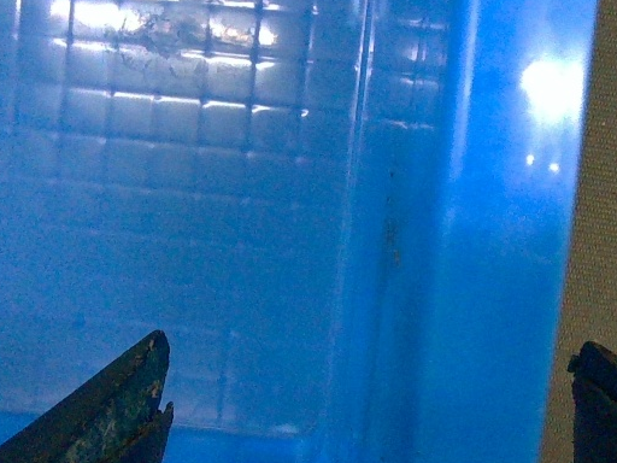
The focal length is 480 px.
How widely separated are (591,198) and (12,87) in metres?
0.255

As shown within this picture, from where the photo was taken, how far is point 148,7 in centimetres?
20.7

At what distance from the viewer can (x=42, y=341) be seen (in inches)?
8.52

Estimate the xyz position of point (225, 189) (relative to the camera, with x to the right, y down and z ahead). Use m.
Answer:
(-0.035, -0.018, 0.209)

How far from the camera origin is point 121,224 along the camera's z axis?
0.214 metres

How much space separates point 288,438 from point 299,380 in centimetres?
2.7

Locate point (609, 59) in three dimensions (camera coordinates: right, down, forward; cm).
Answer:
(13.1, -7.5, 20.6)

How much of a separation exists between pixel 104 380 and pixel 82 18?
0.183 m

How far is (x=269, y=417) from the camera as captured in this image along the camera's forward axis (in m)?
0.216

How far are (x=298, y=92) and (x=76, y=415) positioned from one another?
0.158m

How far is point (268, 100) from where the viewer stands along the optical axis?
202 mm

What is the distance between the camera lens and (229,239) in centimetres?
21.1

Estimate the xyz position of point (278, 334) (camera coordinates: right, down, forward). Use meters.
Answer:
(-0.013, 0.046, 0.214)

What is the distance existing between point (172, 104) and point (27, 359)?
13.1cm

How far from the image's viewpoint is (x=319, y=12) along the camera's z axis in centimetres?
19.8

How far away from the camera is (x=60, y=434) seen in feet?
0.226

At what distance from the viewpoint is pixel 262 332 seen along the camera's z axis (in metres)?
0.214

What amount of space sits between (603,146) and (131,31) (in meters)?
0.210
